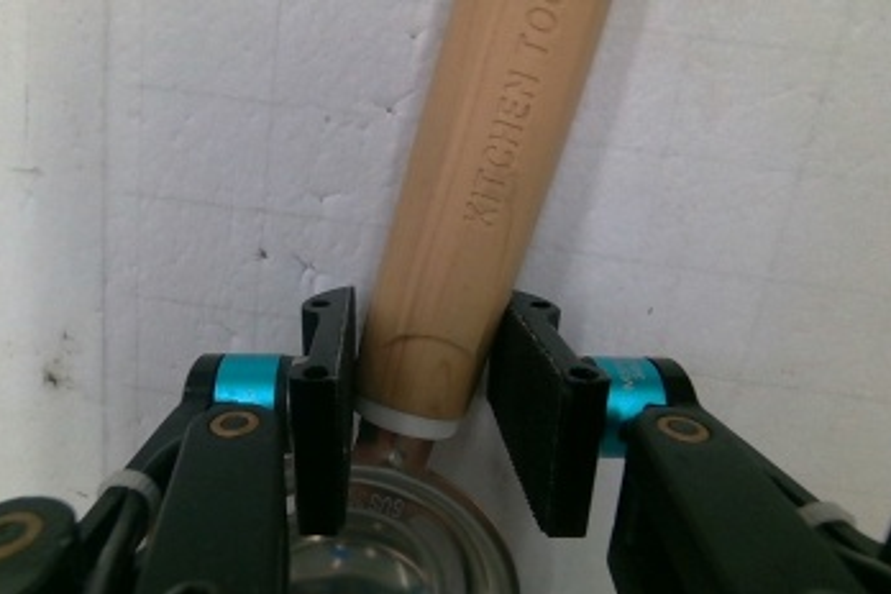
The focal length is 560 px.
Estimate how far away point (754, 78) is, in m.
0.095
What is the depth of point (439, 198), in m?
0.078
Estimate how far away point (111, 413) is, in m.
0.116
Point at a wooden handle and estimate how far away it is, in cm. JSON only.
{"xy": [521, 44], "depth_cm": 7.2}
